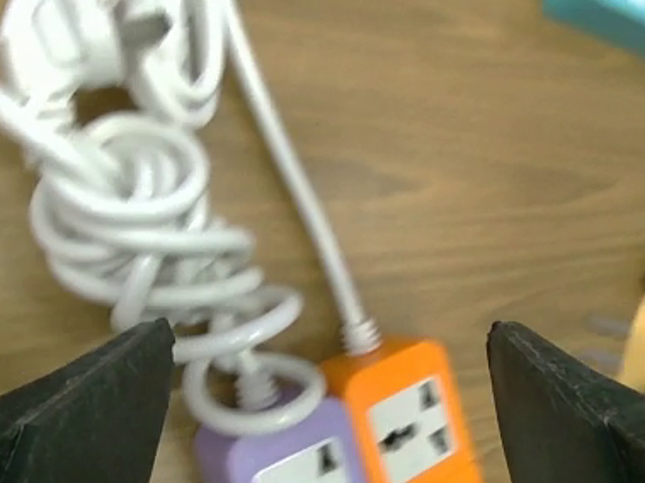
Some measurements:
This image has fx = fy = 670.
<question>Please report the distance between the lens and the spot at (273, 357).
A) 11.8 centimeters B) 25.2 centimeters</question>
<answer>B) 25.2 centimeters</answer>
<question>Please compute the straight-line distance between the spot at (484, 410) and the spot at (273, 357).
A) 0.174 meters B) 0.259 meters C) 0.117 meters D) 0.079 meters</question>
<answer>C) 0.117 meters</answer>
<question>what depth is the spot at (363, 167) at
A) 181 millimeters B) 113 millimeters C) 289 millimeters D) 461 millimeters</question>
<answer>C) 289 millimeters</answer>
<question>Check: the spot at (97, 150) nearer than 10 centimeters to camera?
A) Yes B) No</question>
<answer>B) No</answer>
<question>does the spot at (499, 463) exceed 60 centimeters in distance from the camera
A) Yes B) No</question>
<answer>B) No</answer>
